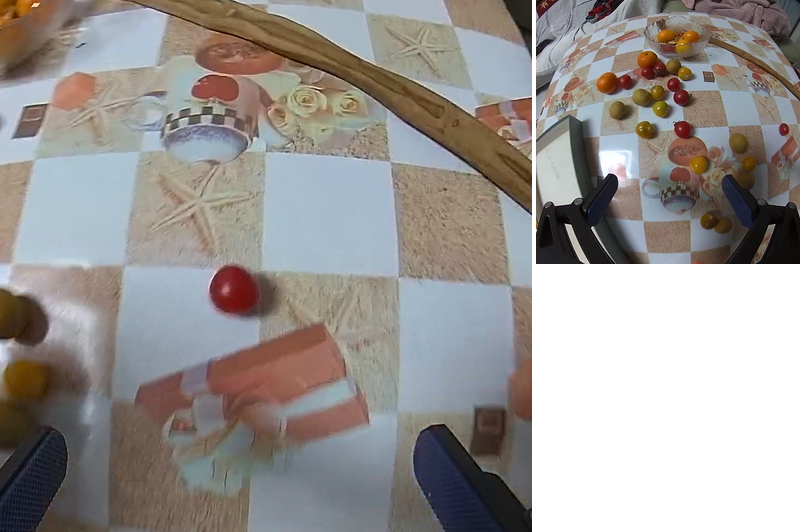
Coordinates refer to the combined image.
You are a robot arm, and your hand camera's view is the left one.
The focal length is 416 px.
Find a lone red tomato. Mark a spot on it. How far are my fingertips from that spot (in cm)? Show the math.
Where the fingertips would meet: at (242, 425), depth ≈ 12.9 cm
Lone red tomato: at (234, 289), depth ≈ 17.4 cm
Ahead = object depth - fingertip depth = 17.4 - 12.9 = 4.5 cm
Right of the fingertips ≈ -0.3 cm
Down from the fingertips ≈ -4.6 cm
Total distance = sqrt(ahead^2 + right^2 + down^2) = sqrt(4.5^2 + (-0.3)^2 + (-4.6)^2) = 6.4 cm
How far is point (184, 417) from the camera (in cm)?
18.1
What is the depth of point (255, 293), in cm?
17.8
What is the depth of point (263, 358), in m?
0.184
